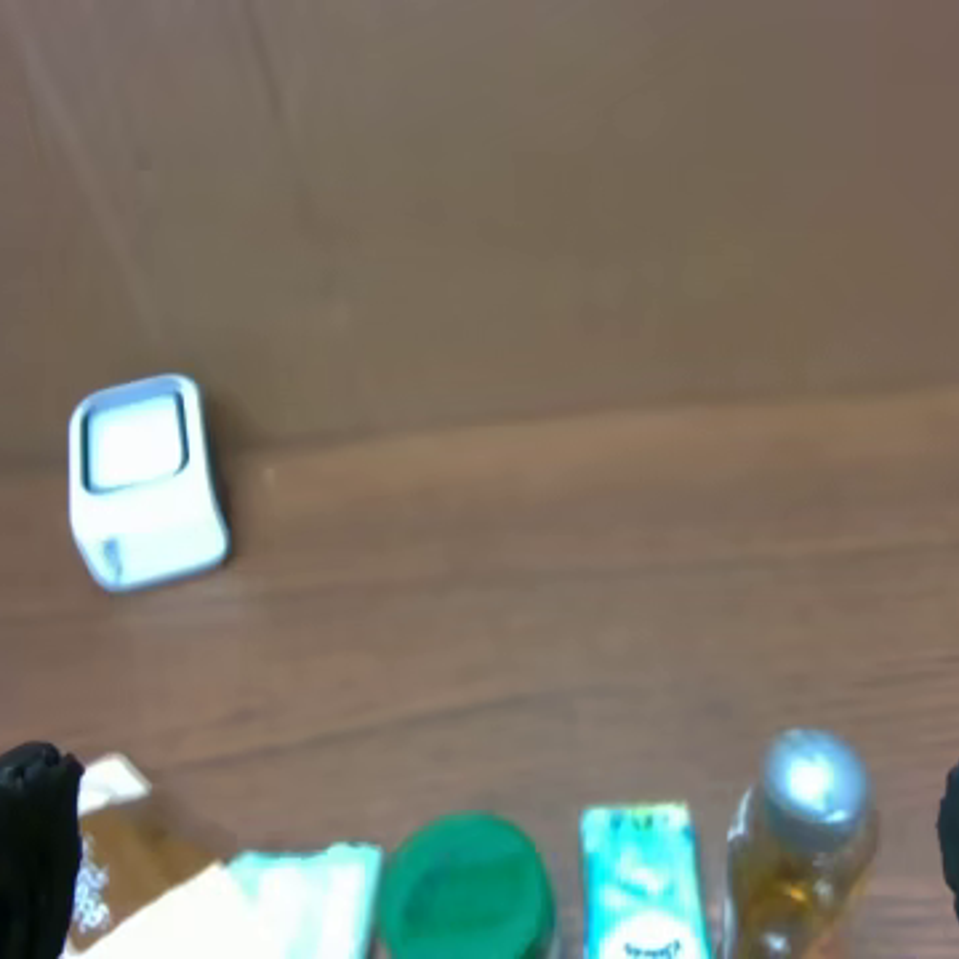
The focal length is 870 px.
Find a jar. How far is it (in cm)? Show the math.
Pixel: (470, 888)
Edge pixels: (382, 884), (550, 884)
Size in the image = 550 − 382 = 168 px
Real size ≈ 6.4 cm
Depth = focal length × real size ÷ size in the image = 870 × 6.4 ÷ 168 = 33.1 cm
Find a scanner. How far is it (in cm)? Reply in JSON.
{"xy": [147, 480], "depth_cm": 56.9}
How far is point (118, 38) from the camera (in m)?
0.502
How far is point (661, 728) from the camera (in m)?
0.456
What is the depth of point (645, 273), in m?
0.600
